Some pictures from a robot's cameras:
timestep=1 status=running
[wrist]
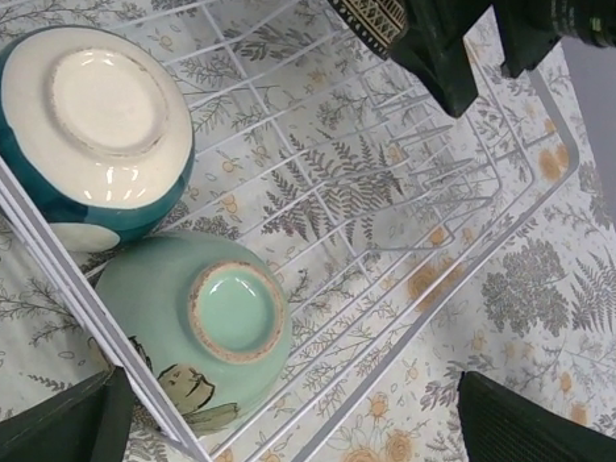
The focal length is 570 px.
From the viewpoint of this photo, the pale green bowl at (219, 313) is 280 millimeters away.
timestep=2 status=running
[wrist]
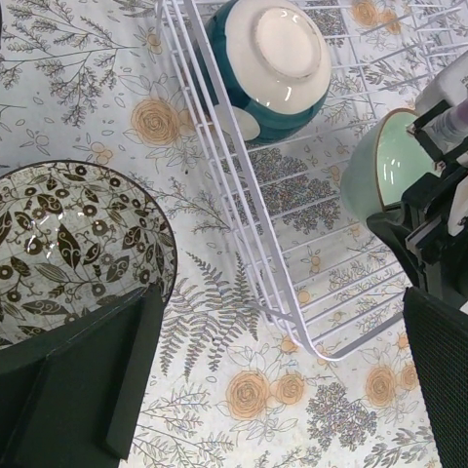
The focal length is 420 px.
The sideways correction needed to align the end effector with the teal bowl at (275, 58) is 6 millimeters left.
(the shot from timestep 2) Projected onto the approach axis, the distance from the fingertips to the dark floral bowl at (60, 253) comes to 87 millimeters.
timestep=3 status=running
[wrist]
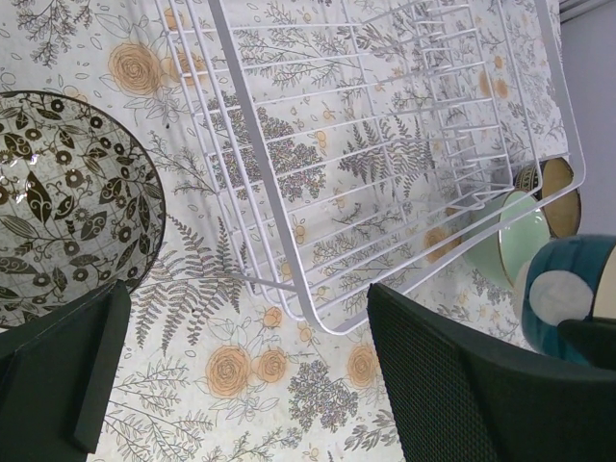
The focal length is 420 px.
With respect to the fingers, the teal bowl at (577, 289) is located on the right.
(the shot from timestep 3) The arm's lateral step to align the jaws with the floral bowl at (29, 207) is 126 millimeters left.
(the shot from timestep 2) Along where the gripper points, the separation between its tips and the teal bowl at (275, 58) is 208 millimeters.
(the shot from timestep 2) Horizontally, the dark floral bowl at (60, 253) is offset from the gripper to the left.
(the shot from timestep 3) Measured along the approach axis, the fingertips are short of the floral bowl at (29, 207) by 83 millimeters.
